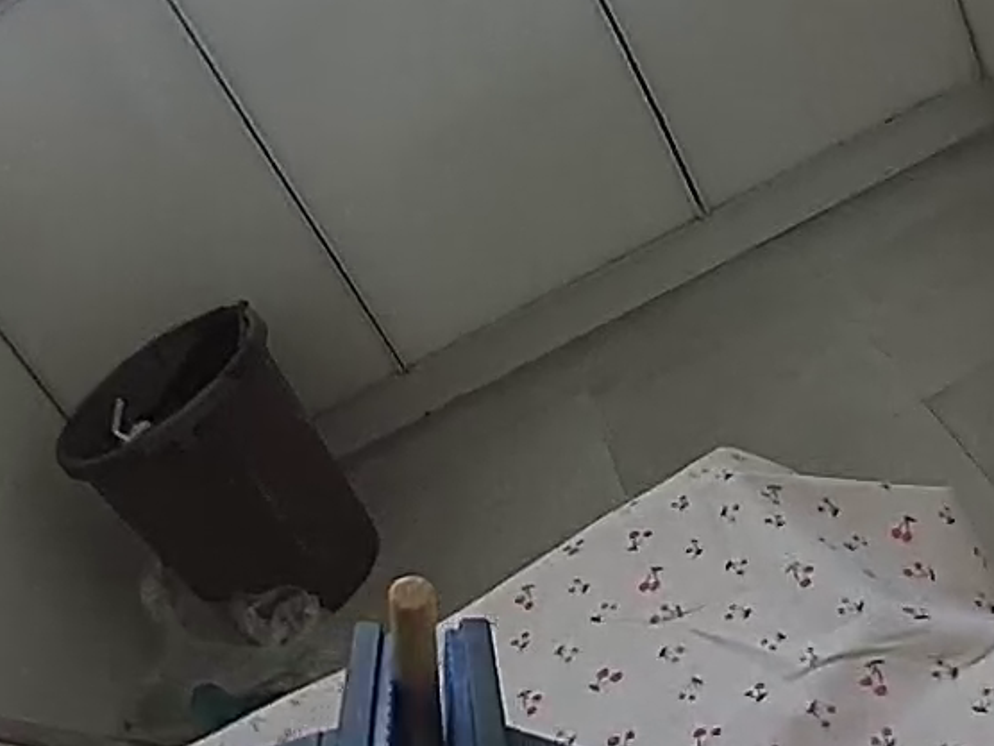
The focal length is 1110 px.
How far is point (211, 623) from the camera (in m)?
1.14
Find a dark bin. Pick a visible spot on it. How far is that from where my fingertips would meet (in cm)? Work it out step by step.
Where the fingertips would meet: at (432, 694), depth ~ 12.9 cm
Dark bin: at (197, 439), depth ~ 104.1 cm
Ahead = object depth - fingertip depth = 104.1 - 12.9 = 91.2 cm
Right of the fingertips ~ -21.7 cm
Down from the fingertips ~ 1.0 cm
Straight-line distance = sqrt(ahead**2 + right**2 + down**2) = sqrt(91.2**2 + (-21.7)**2 + 1.0**2) = 93.8 cm
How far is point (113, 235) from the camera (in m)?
1.24
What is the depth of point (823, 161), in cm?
125.7
